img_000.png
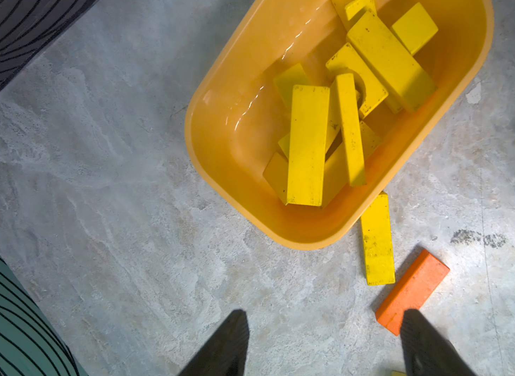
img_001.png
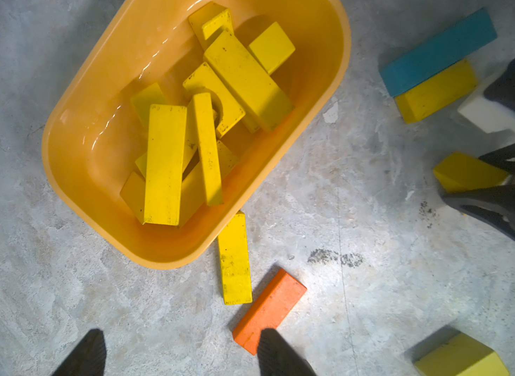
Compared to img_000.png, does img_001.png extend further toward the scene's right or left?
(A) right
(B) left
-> (A) right
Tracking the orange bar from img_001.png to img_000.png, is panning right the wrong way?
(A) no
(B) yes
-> (A) no
